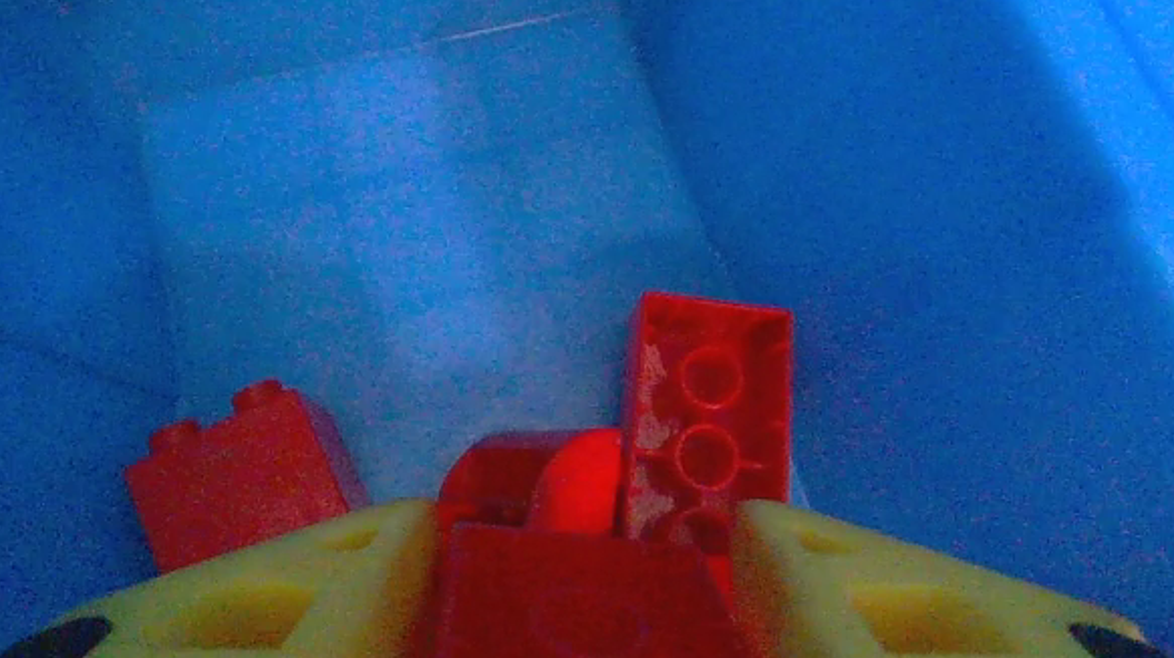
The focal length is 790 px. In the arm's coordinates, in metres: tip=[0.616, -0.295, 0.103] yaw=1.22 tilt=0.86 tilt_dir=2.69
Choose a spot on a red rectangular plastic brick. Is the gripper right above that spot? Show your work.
Red rectangular plastic brick: at (707, 367)
Spot straight below the gripper: (582, 542)
Offset right in the image ≈ 0.032 m
Offset up in the image ≈ 0.035 m
Image right, in the arm's axes = (cos(yaw), sin(yaw)) = (cos(1.22), sin(1.22)) = (0.344, 0.939)
Image up, in the arm's axes = (-sin(yaw), cos(yaw)) = (-0.939, 0.344)
Move = offset right × image right + offset up × image up = 0.032 × (0.344, 0.939) + 0.035 × (-0.939, 0.344) = (-0.022, 0.042) m
Target = tip + move = (0.616, -0.295) + (-0.022, 0.042) = (0.594, -0.253) m
Distance to move = √((-0.022)² + 0.042²) = 0.047 m
Lined up (within 0.02 m)? 0.047 ≥ 0.02, so no
